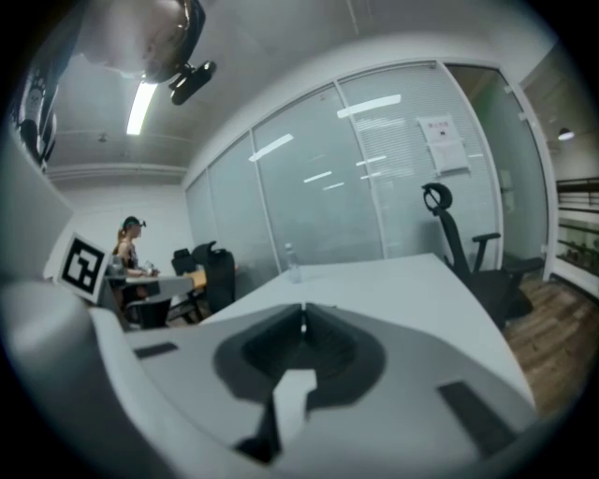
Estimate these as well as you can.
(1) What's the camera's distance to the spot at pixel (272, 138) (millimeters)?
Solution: The spot at pixel (272, 138) sits about 1331 millimeters away.
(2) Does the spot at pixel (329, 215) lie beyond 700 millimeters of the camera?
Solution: Yep
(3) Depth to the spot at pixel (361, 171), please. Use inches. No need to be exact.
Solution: Depth: 40 inches.
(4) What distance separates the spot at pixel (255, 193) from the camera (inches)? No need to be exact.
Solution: Its depth is about 62 inches.
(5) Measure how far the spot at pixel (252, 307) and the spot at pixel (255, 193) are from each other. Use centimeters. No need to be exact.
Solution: approx 132 centimeters
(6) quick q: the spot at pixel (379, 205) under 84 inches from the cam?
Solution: Yep
